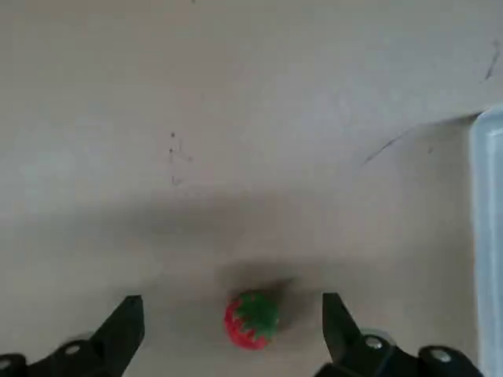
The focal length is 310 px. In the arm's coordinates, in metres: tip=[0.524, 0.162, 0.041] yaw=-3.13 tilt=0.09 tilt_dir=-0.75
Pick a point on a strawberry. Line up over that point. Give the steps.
Strawberry: pixel (252, 320)
Going straight down, the gripper lands at: (242, 273)
Gap right in the image ~ 0.008 m
Gap up in the image ~ -0.021 m
Image right, in the arm's axes = (cos(yaw), sin(yaw)) = (cos(-3.13), sin(-3.13)) = (-1.000, -0.012)
Image up, in the arm's axes = (-sin(yaw), cos(yaw)) = (0.012, -1.000)
Move = gap right * image right + gap up * image up = 0.008 * (-1.000, -0.012) + (-0.021) * (0.012, -1.000) = (-0.008, 0.021) m
New position = tip + move = (0.524, 0.162) + (-0.008, 0.021) = (0.516, 0.183) m
Length of the move = sqrt((-0.008)**2 + 0.021**2) = 0.022 m
Lined up already (within 0.02 m)? 0.022 >= 0.02, so no
